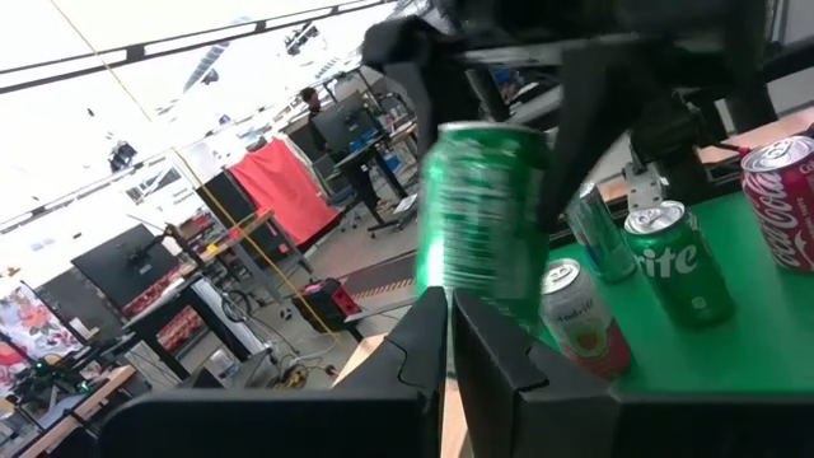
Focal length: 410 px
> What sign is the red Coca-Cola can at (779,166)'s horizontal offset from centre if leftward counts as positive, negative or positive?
negative
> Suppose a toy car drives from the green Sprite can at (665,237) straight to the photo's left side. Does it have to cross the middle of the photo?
yes
